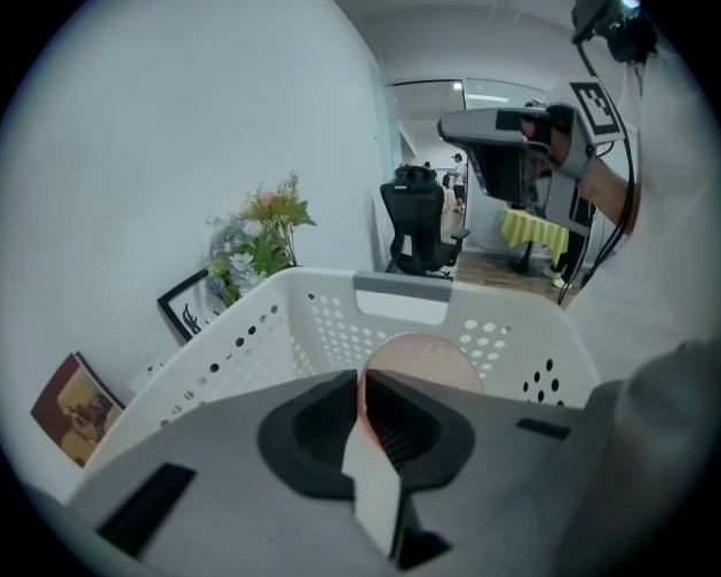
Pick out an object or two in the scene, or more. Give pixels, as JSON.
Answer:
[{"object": "pale pink translucent cup", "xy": [433, 360]}]

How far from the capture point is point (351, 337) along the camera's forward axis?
18.9cm

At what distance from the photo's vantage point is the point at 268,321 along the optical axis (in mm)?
164

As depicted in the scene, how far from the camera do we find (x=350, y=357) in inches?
8.36

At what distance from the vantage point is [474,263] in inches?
52.40

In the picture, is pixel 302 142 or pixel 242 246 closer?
pixel 242 246

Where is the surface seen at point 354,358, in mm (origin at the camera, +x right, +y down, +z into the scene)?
(-8, 90, 211)

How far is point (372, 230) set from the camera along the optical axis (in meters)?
1.04

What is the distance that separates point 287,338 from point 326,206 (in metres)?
0.59

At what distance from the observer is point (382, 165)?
1.09 metres

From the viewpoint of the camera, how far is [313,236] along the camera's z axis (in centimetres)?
59.6

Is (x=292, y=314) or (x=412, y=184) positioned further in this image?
(x=412, y=184)

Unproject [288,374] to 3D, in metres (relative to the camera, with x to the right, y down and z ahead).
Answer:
(-0.092, 0.112, 0.200)

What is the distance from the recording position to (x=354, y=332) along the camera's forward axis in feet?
0.60

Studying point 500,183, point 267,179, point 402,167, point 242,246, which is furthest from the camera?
point 402,167

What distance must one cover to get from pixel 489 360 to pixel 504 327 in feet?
0.13

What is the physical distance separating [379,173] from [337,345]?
1220 millimetres

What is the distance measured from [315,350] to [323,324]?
0.06 m
